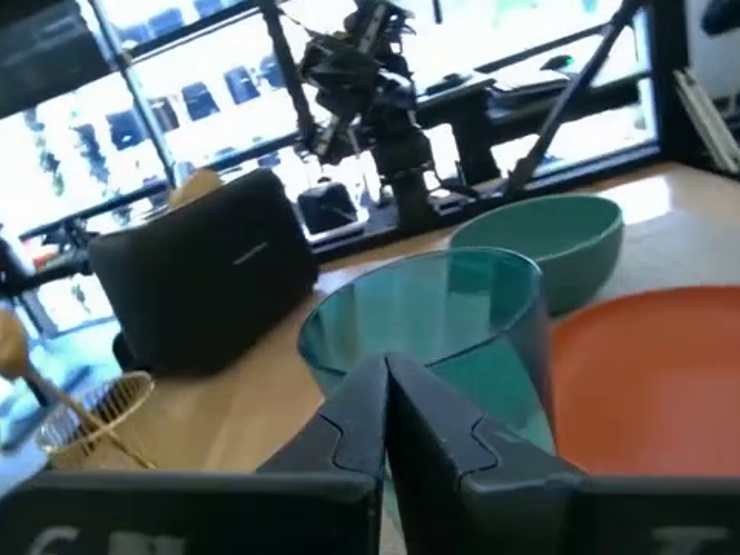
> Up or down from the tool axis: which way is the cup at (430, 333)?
Down
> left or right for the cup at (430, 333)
right
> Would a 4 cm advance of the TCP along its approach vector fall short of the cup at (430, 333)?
Yes
